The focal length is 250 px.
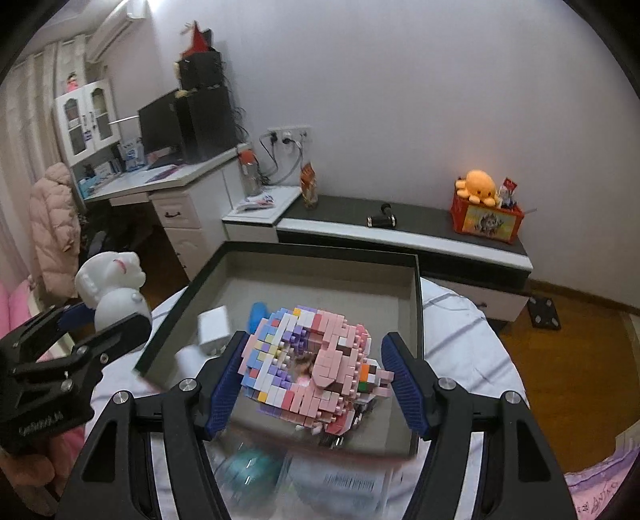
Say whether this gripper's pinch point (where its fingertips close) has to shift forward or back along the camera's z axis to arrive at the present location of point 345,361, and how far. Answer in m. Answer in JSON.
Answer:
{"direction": "back", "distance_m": 0.036}

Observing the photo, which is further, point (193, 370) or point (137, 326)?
point (193, 370)

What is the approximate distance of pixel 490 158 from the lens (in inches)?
33.58

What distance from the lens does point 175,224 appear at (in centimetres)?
106.0

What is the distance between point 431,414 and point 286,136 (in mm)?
1333

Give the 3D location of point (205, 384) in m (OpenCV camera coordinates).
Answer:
(-0.039, 0.039, 0.075)

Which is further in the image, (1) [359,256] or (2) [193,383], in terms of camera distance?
(1) [359,256]

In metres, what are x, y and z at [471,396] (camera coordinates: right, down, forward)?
(0.056, 0.043, 0.067)

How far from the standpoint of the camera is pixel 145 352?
0.701 ft

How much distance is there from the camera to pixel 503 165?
0.84 m

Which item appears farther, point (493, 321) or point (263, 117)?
point (263, 117)

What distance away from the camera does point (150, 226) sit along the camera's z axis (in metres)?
2.07

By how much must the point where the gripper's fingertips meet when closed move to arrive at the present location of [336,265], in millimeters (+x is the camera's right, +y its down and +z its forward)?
(27, -49, 199)

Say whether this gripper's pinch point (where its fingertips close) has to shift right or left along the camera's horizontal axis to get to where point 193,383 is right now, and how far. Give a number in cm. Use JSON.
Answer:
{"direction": "left", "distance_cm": 4.4}

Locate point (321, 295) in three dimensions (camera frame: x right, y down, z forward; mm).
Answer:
(9, 28, 331)

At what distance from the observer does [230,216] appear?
3.804 ft

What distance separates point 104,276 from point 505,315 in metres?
1.35

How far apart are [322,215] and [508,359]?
3.308 feet

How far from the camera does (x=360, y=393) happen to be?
9.1 cm

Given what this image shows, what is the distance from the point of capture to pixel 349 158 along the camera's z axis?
112.8 cm

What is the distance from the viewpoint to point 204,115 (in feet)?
2.97

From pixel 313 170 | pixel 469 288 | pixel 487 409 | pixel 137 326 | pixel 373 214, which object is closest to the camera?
pixel 487 409

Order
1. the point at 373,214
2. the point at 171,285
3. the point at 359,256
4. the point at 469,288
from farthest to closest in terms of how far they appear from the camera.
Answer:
the point at 171,285
the point at 373,214
the point at 469,288
the point at 359,256

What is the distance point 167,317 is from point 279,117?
3.941 ft

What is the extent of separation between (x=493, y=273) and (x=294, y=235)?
35.00 inches

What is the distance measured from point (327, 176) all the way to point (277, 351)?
1.26 meters

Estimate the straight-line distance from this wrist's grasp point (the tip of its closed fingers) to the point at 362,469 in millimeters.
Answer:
122
